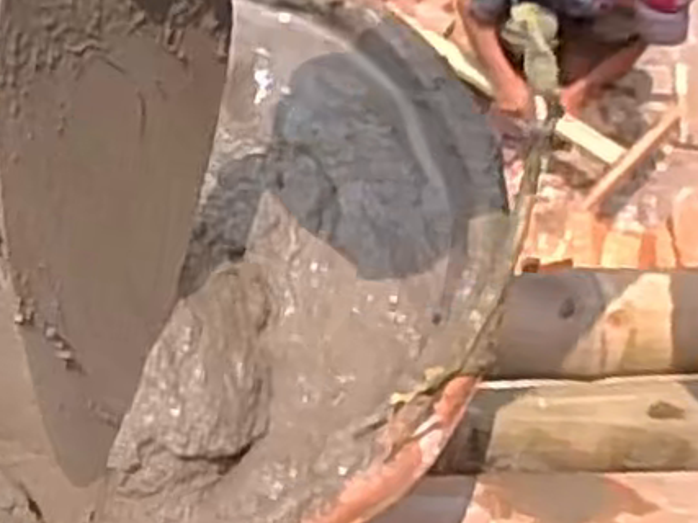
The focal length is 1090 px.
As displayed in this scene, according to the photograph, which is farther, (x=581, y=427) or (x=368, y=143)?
(x=581, y=427)

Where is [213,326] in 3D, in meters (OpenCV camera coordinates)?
(-0.046, 0.022, 0.373)

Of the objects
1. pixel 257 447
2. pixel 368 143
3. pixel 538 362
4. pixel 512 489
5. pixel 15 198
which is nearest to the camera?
pixel 15 198

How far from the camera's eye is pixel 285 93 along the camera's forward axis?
44.0 centimetres

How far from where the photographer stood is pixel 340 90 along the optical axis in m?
0.43

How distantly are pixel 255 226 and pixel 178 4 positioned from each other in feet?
0.38

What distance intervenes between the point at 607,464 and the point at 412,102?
259 millimetres

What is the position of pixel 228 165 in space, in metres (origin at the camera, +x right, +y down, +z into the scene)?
(-0.048, -0.038, 0.432)

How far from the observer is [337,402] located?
37.9 cm

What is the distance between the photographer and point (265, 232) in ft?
1.38

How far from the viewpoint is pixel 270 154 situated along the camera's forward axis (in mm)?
432

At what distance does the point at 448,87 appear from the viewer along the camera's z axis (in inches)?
16.53

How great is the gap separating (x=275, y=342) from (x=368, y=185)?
7.1cm

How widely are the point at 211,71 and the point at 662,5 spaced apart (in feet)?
8.62

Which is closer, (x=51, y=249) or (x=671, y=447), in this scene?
(x=51, y=249)

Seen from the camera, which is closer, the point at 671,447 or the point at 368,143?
the point at 368,143

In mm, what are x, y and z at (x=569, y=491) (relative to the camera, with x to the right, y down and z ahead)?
(109, 115, 568)

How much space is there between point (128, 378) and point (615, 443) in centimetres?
32.7

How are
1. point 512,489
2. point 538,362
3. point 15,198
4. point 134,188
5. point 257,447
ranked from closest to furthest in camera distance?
point 15,198, point 134,188, point 257,447, point 512,489, point 538,362

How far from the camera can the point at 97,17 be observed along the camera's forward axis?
29.7 cm

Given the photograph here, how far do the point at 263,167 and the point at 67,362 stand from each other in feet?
0.46

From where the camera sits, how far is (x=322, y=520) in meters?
0.33

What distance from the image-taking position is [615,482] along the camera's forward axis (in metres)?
0.58
